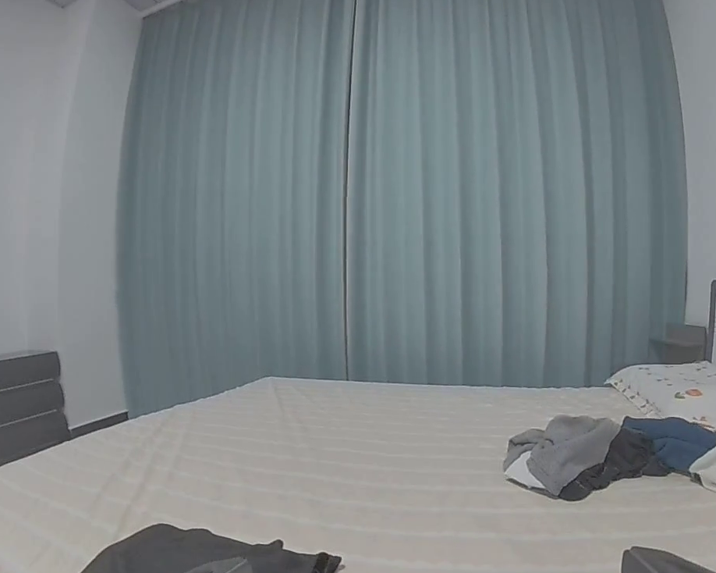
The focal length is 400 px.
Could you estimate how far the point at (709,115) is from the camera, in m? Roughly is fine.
The point at (709,115) sits about 1.31 meters away.
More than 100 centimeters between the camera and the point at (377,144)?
Yes.
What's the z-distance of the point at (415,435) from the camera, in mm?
983 millimeters.
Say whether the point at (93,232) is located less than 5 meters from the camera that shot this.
Yes.
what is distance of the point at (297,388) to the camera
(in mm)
Close to 1642 millimeters.
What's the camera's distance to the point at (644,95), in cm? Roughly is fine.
About 164 centimeters.
